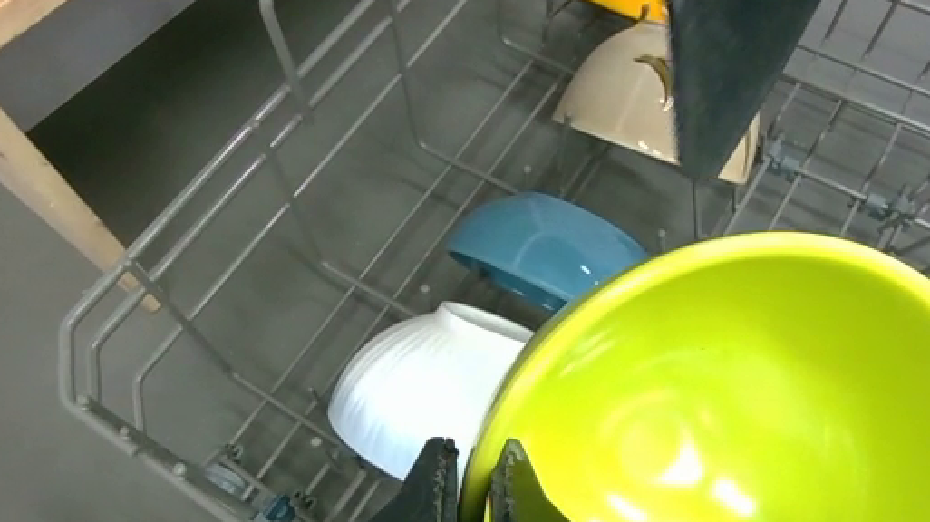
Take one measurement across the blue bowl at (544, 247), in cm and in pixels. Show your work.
True size ≈ 4.9 cm
Edge pixels: (524, 298), (571, 204)
Size in the image = √((571 - 524)² + (298 - 204)²) = 105 px
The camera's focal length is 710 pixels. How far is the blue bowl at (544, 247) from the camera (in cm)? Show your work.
Distance = focal length · true size / size in the image = 710 · 4.9 / 105 = 33.1 cm
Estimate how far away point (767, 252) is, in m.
0.12
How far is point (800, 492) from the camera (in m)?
0.17
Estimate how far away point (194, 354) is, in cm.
45.7
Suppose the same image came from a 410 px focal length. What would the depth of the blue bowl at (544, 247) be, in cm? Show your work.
Distance = focal length · true size / size in the image = 410 · 4.9 / 105 = 19.1 cm
